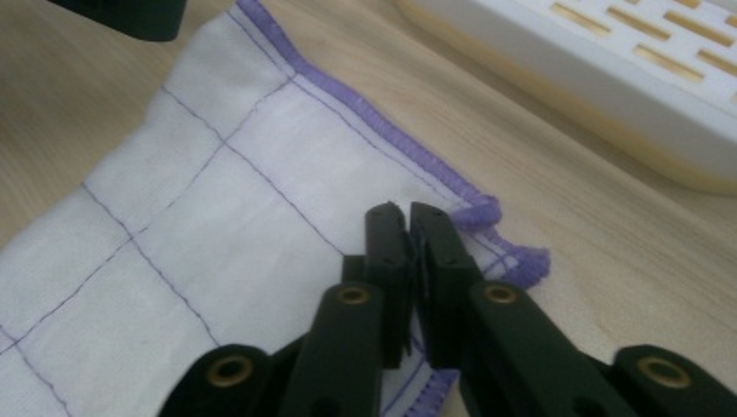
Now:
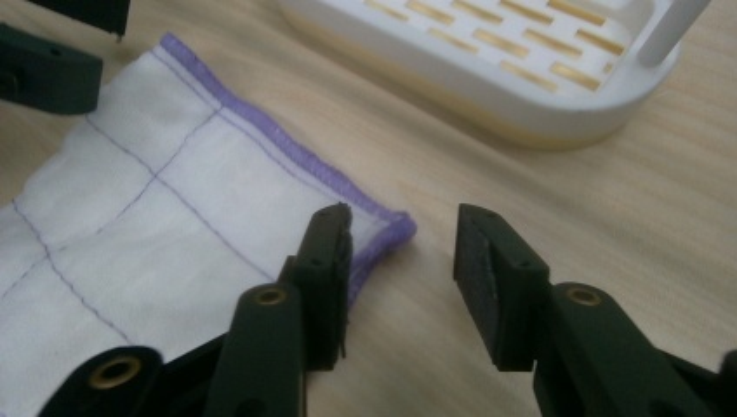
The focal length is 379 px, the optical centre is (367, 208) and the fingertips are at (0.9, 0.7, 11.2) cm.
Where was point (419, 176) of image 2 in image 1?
[559, 207]
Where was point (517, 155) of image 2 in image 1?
[676, 196]
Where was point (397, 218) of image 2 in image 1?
[529, 253]
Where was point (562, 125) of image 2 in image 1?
out of view
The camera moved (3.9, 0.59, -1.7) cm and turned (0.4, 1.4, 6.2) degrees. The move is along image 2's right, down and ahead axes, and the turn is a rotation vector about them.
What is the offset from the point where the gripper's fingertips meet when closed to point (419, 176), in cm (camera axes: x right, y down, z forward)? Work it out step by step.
Match in image 1: (559, 207)
Lens distortion: small
Corrected for the turn = (559, 207) rotated by (-0.4, -1.4, -6.2) degrees = (546, 190)
Disparity in x = 546 - 419 = 127 px
Pixels from centre = 546 - 367 = 179 px
Depth = (focal length * move right - pixels from centre * move ahead) / disparity = (379 * 3.9 - 179 * (-1.7)) / 127 = (1478.1 - (-304.3)) / 127 = 1782.4 / 127 = 14.0 cm
Right of the camera = (x - centre x) * depth / focal length = (419 - 367) * 14.0 / 379 = 1.9 cm
Down from the camera = (y - centre y) * depth / focal length = (176 - 208) * 14.0 / 379 = -1.2 cm
From the fingertips = (right, down, depth) - fingertips = (1.9, -1.2, 14.0) - (0.9, 0.7, 11.2) = (1.0, -1.9, 2.8) cm
If I closed now, would that point be between the fingertips? no
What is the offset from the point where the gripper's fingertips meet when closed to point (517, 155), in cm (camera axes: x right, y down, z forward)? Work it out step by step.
Match in image 1: (676, 196)
Lens distortion: small
Corrected for the turn = (676, 196) rotated by (-0.4, -1.4, -6.2) degrees = (658, 167)
Disparity in x = 658 - 517 = 141 px
Pixels from centre = 658 - 367 = 291 px
Depth = (focal length * move right - pixels from centre * move ahead) / disparity = (379 * 3.9 - 291 * (-1.7)) / 141 = (1478.1 - (-494.7)) / 141 = 1972.8 / 141 = 14.0 cm
Right of the camera = (x - centre x) * depth / focal length = (517 - 367) * 14.0 / 379 = 5.5 cm
Down from the camera = (y - centre y) * depth / focal length = (155 - 208) * 14.0 / 379 = -2.0 cm
From the fingertips = (right, down, depth) - fingertips = (5.5, -2.0, 14.0) - (0.9, 0.7, 11.2) = (4.6, -2.7, 2.8) cm
If I closed now, would that point be between the fingertips? no
